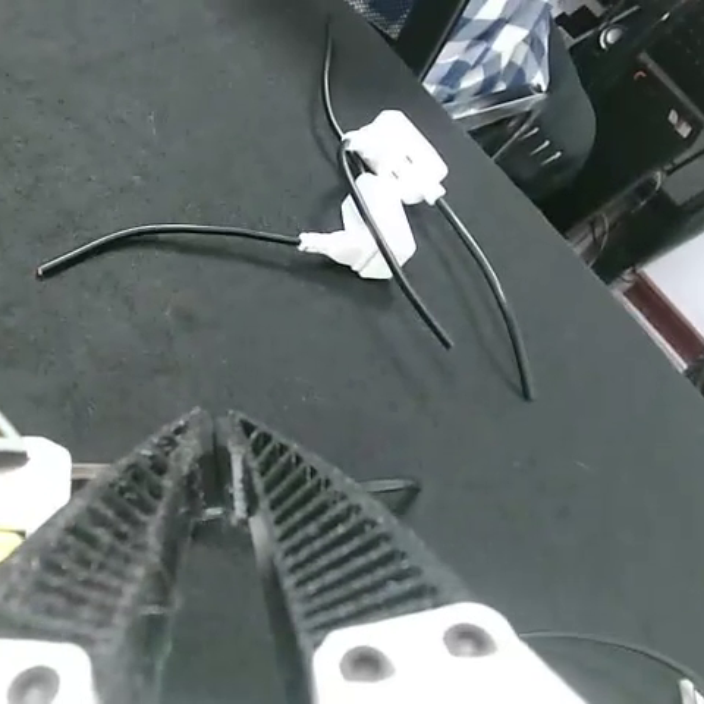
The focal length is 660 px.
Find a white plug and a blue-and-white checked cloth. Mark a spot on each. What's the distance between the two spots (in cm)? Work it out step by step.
White plug: pixel (395, 150), depth ≈ 36.2 cm
Blue-and-white checked cloth: pixel (496, 47), depth ≈ 67.3 cm
Gap across the image ≈ 25.2 cm
Depth gap = 67.3 - 36.2 = 31.1 cm
Total distance = √(gap across the image² + depth gap²) = √(25.2² + 31.1²) = 40.0 cm
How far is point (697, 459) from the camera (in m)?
0.39
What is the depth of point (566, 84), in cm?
79.9
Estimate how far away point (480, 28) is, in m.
0.65
